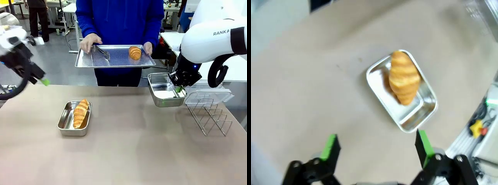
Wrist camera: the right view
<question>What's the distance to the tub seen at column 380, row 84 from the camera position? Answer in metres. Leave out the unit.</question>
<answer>0.361</answer>
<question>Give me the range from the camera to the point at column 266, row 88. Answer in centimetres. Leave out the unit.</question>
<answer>28.0</answer>
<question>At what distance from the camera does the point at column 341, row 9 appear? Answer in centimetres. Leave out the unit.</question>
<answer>32.9</answer>
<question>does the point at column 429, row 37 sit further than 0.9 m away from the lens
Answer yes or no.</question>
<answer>no</answer>
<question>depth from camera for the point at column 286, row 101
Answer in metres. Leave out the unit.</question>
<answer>0.296</answer>
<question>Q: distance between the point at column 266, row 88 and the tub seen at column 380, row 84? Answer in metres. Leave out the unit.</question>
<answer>0.297</answer>
